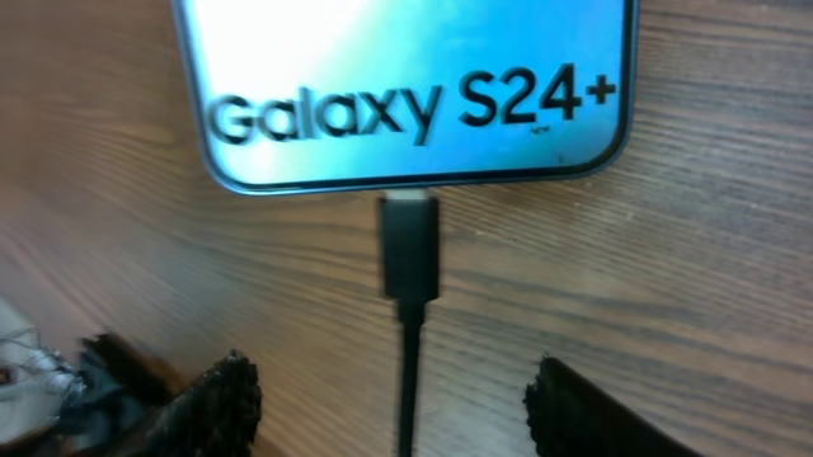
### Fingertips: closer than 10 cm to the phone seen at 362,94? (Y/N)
Y

